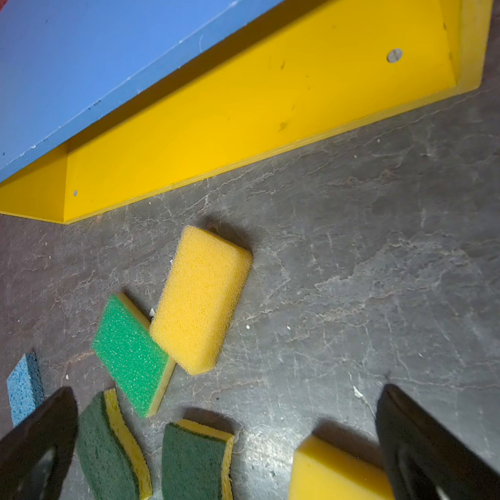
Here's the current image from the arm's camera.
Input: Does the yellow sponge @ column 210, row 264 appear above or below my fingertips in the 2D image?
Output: above
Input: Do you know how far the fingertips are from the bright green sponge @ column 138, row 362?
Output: 252 millimeters
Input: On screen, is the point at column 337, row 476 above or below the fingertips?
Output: below
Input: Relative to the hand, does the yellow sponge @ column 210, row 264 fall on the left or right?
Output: left
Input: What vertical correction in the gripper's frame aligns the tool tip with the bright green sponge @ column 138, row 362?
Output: down 167 millimeters
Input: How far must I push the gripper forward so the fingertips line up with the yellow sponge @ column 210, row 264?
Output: 170 millimeters
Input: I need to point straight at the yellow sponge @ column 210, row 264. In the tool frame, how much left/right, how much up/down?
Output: left 12 millimeters; down 57 millimeters
